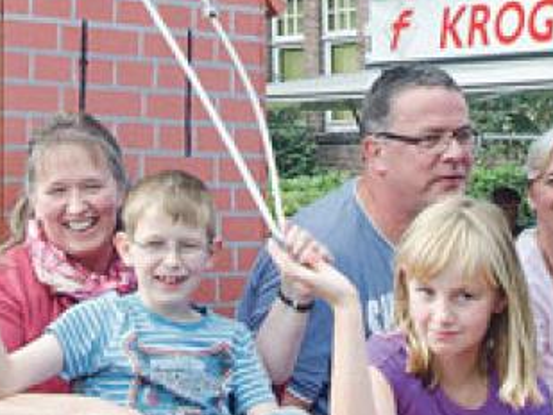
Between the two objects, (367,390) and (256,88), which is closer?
(367,390)

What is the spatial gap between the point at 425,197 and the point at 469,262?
1.01m

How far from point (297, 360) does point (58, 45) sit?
1.23 metres

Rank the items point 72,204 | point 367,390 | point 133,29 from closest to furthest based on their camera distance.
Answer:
point 367,390
point 72,204
point 133,29

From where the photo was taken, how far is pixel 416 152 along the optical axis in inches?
177

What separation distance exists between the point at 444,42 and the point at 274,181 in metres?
10.6

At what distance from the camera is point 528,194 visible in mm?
5250

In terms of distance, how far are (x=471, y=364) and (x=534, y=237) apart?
5.04 ft

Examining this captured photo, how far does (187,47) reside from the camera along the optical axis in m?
5.48

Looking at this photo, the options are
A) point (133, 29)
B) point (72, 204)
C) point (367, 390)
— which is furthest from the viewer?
point (133, 29)

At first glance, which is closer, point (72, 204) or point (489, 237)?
point (489, 237)

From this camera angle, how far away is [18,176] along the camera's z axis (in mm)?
5014

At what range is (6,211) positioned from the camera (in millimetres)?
4975

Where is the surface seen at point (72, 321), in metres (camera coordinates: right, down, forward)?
(-0.45, 0.25, 4.11)

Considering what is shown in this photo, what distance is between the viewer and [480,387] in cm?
363

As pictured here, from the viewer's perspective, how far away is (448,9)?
1491cm

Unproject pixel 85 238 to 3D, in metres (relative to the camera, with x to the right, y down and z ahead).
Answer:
(-0.46, 0.07, 4.42)

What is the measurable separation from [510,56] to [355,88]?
190 cm

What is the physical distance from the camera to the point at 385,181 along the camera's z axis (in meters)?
4.54

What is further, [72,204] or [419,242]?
[72,204]

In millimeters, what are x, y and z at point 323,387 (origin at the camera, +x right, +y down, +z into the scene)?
(113, 435, 4468)

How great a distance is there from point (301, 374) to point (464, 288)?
1037 mm

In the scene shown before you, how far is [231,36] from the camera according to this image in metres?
5.62
